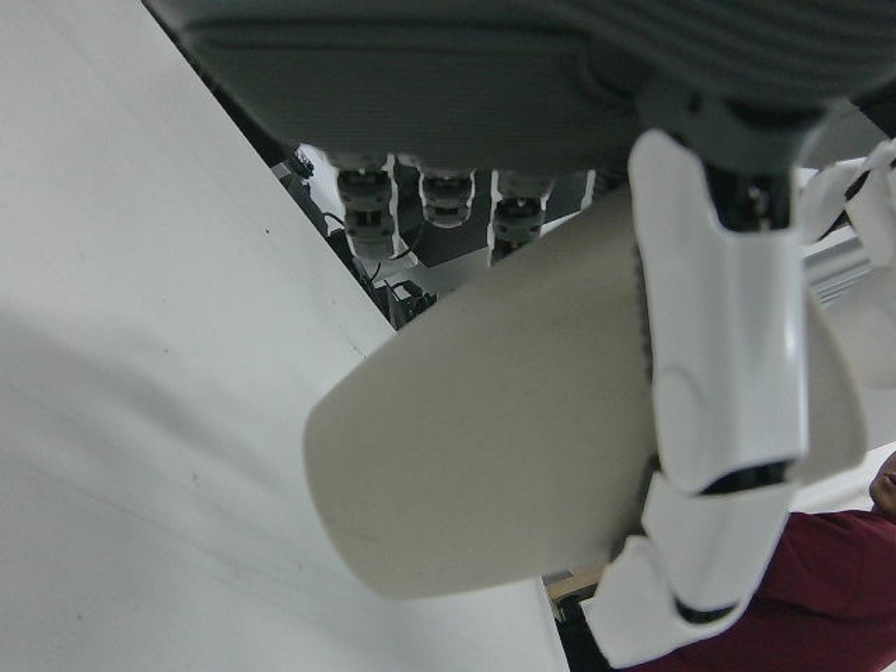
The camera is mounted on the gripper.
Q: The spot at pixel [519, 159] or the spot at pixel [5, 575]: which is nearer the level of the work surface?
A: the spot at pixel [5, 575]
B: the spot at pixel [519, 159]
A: A
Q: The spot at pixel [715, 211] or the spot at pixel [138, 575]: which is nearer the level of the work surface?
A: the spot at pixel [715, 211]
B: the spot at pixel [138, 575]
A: B
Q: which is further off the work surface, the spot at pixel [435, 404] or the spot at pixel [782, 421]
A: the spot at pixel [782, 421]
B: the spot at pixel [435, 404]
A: A
